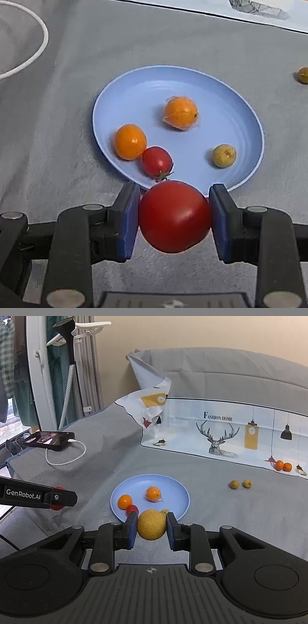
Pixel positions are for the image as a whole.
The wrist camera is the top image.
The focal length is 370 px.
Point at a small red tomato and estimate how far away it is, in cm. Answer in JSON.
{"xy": [158, 161], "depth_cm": 36.7}
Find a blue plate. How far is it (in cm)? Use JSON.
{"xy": [237, 119], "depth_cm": 45.1}
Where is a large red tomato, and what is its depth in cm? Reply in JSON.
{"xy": [175, 221], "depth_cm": 13.1}
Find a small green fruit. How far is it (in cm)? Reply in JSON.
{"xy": [224, 156], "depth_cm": 39.3}
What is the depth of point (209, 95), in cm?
47.3
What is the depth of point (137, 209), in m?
0.130
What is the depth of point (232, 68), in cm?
55.0
